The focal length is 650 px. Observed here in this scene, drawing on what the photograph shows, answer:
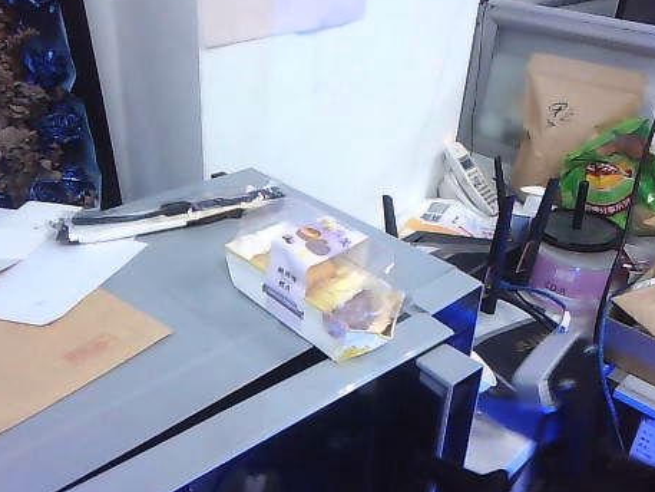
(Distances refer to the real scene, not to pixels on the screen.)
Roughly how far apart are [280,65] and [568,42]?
0.652 meters

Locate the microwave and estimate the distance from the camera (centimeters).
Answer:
(135, 377), 42.6 centimeters

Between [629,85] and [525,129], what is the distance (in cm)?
20.3

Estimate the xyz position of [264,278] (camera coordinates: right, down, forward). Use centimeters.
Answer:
(-4.7, 2.4, 48.0)

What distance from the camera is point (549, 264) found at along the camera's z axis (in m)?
0.977

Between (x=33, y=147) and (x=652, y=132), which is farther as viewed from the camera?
(x=652, y=132)

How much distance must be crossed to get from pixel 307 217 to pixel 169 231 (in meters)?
0.136

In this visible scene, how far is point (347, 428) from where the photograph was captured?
449 millimetres

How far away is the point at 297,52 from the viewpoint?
34.39 inches

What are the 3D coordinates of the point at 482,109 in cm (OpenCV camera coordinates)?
(33.6, -29.6, 140.8)

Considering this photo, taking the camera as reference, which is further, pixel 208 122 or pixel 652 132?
pixel 652 132

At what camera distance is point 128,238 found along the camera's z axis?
0.580 meters

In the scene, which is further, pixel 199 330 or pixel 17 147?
pixel 17 147

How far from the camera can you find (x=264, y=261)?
487mm

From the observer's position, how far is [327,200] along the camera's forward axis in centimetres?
104.4

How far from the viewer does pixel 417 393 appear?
18.71 inches

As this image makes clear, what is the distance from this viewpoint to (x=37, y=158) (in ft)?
2.389

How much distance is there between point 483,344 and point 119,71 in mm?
623
